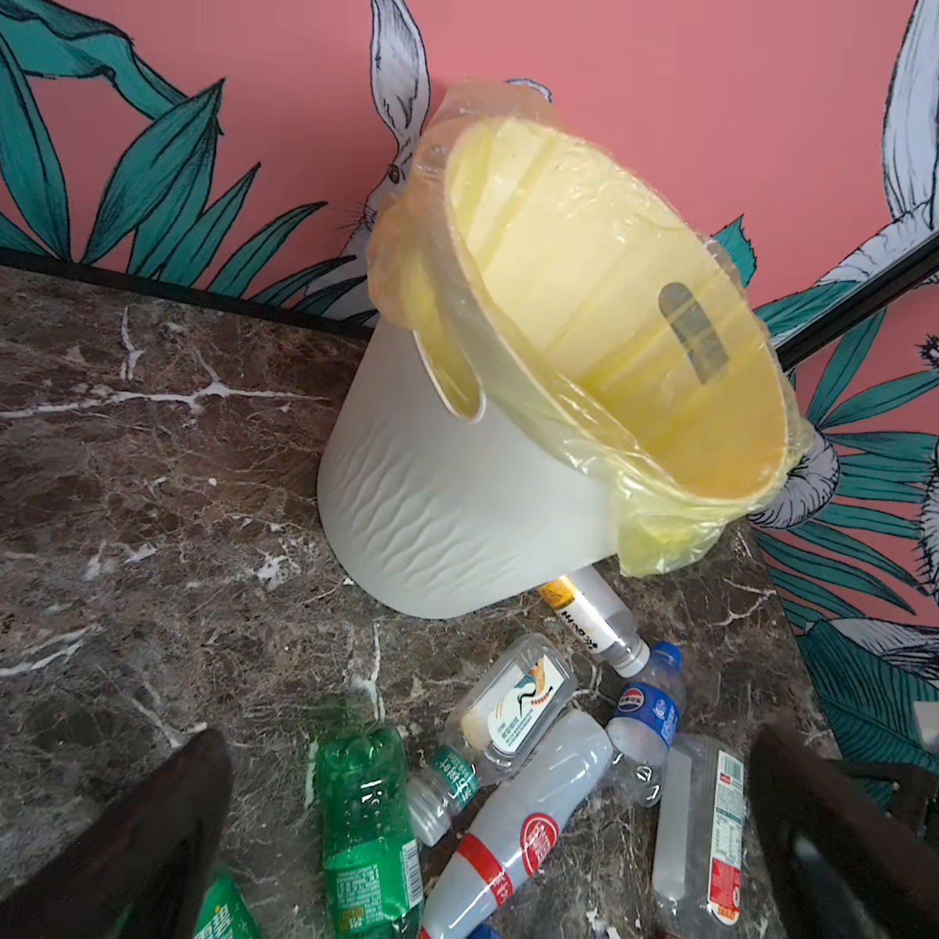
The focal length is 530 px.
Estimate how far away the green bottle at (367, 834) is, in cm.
33.9
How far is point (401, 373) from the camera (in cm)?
29.3
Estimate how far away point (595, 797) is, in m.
0.49
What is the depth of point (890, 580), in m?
0.72
